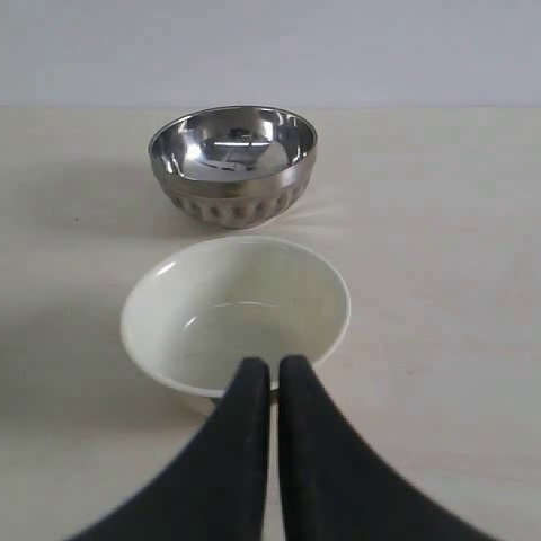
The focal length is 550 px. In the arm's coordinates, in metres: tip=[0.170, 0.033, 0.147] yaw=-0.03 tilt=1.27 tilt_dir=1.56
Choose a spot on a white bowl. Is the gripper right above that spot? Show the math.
White bowl: pixel (236, 311)
Going straight down, the gripper lands: below the picture
Error right in the picture ≈ -0.034 m
Error up in the picture ≈ 0.197 m
Picture right, in the arm's axes = (cos(yaw), sin(yaw)) = (cos(-0.03), sin(-0.03)) = (1.000, -0.030)
Picture up, in the arm's axes = (-sin(yaw), cos(yaw)) = (0.030, 1.000)
Move = error right * picture right + error up * picture up = -0.034 * (1.000, -0.030) + 0.197 * (0.030, 1.000) = (-0.028, 0.198) m
Target = tip + move = (0.170, 0.033) + (-0.028, 0.198) = (0.142, 0.231) m
Length of the move = sqrt((-0.028)^2 + 0.198^2) = 0.200 m
Lined up (within 0.02 m)? 0.200 >= 0.02, so no
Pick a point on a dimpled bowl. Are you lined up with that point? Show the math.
Dimpled bowl: pixel (232, 165)
Going straight down, the gripper lands: below the picture
Error right in the picture ≈ -0.044 m
Error up in the picture ≈ 0.361 m
Picture right, in the arm's axes = (cos(yaw), sin(yaw)) = (cos(-0.03), sin(-0.03)) = (1.000, -0.030)
Picture up, in the arm's axes = (-sin(yaw), cos(yaw)) = (0.030, 1.000)
Move = error right * picture right + error up * picture up = -0.044 * (1.000, -0.030) + 0.361 * (0.030, 1.000) = (-0.033, 0.362) m
Target = tip + move = (0.170, 0.033) + (-0.033, 0.362) = (0.137, 0.395) m
Length of the move = sqrt((-0.033)^2 + 0.362^2) = 0.364 m
Lined up (within 0.02 m)? 0.364 >= 0.02, so no
